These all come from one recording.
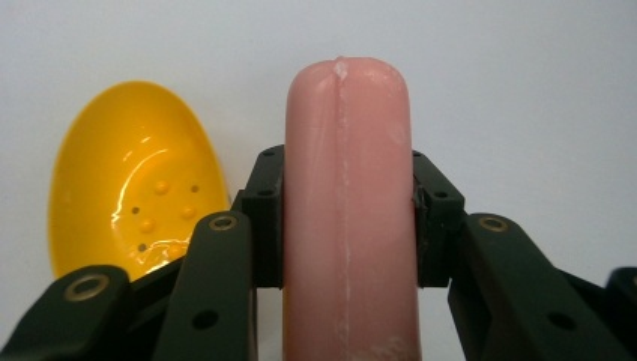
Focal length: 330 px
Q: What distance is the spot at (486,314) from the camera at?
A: 6.7 cm.
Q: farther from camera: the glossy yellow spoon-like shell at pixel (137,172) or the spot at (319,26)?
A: The spot at (319,26).
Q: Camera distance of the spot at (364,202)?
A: 7.9 cm.
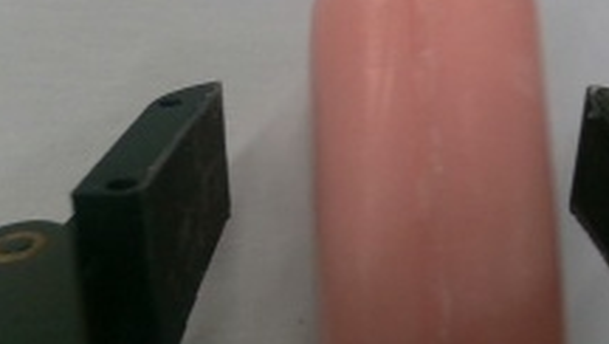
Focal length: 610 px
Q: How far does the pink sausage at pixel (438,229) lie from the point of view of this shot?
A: 6.9 cm.
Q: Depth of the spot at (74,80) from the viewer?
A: 12.8 cm.
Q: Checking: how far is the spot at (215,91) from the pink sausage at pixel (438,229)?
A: 4.5 cm.
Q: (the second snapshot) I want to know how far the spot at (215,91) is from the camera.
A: 9.8 cm.
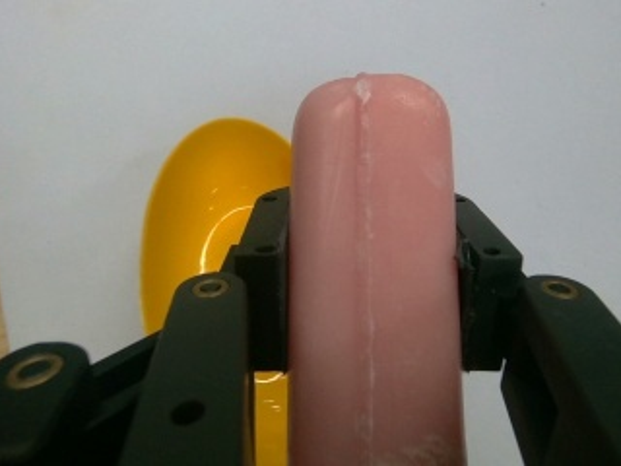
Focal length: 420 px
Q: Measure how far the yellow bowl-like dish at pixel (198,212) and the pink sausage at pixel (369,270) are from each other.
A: 11.2 cm.
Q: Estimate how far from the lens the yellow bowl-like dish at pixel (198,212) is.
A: 17.4 cm.
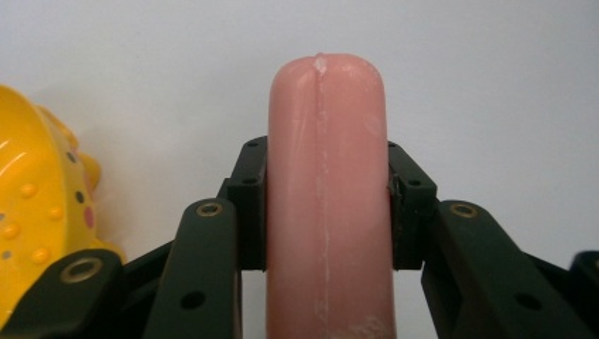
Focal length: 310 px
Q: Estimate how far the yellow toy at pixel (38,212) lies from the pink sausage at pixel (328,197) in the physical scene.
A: 16.0 cm.
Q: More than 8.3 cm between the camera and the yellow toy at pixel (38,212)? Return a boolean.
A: True
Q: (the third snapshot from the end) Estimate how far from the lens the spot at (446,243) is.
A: 6.9 cm.
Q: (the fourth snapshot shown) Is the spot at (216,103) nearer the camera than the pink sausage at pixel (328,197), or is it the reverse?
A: The pink sausage at pixel (328,197).
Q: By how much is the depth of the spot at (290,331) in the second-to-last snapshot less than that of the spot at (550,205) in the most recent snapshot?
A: 10.7 cm.
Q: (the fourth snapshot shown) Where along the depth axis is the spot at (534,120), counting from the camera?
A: 21.3 cm.
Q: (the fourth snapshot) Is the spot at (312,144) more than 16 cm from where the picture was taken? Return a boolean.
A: False
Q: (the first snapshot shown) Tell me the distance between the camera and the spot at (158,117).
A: 16.8 cm.
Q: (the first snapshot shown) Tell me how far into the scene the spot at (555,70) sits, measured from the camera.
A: 25.0 cm.
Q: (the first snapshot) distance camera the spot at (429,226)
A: 7.9 cm.
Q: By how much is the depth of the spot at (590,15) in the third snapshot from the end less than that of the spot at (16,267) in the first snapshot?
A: 4.9 cm.
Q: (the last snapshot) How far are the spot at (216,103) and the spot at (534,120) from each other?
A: 22.2 cm.
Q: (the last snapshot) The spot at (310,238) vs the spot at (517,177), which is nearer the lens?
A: The spot at (310,238).
